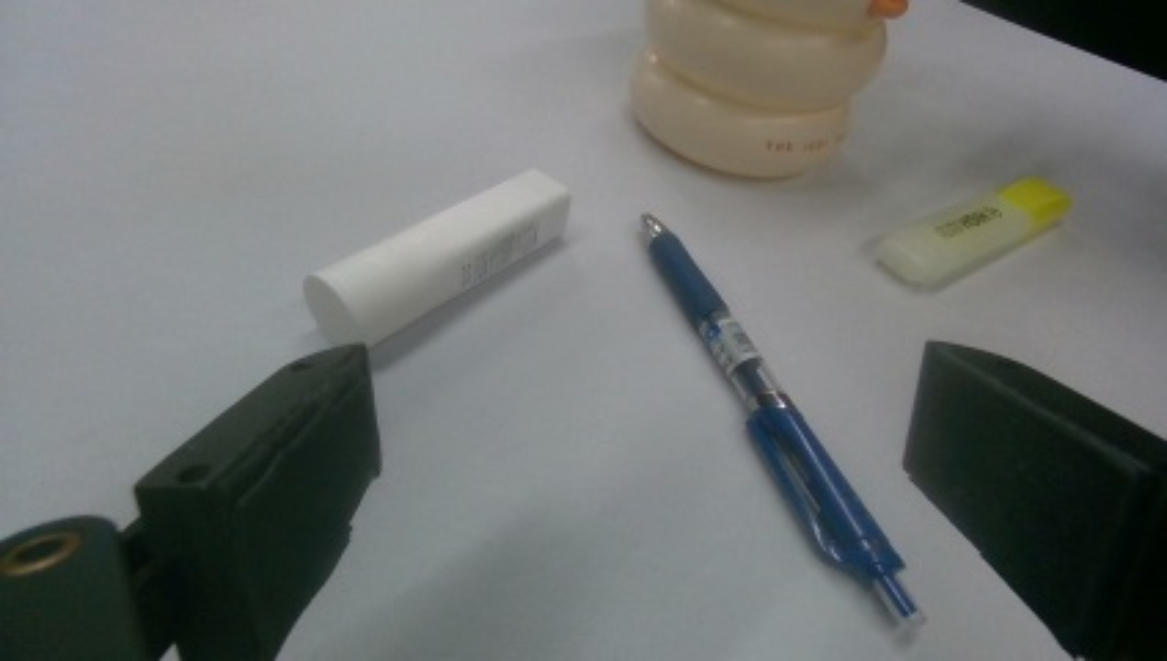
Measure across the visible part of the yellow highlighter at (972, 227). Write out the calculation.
Actual size ≈ 2.6 cm
Edge pixels: (962, 204), (987, 262)
Size in pixels = √((987 − 962)² + (262 − 204)²) = 63 px
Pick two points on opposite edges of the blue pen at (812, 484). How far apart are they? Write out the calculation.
Actual size ≈ 13.6 cm
Edge pixels: (644, 240), (908, 623)
Size in pixels = √((908 − 644)² + (623 − 240)²) = 465 px
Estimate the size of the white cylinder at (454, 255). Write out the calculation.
Actual size ≈ 9.0 cm
Edge pixels: (318, 322), (568, 200)
Size in pixels = √((568 − 318)² + (322 − 200)²) = 278 px
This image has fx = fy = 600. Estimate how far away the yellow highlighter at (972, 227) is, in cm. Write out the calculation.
Depth = focal length × actual size / size in pixels = 600 × 2.6 / 63 = 24.8 cm
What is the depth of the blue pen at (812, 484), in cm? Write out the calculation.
Depth = focal length × actual size / size in pixels = 600 × 13.6 / 465 = 17.5 cm
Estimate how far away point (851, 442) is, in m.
0.172
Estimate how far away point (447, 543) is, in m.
0.136
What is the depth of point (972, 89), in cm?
38.5
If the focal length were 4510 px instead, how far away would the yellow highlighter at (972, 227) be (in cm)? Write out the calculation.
Depth = focal length × actual size / size in pixels = 4510 × 2.6 / 63 = 186.1 cm
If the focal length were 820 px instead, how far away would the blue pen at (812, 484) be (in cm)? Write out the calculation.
Depth = focal length × actual size / size in pixels = 820 × 13.6 / 465 = 24.0 cm
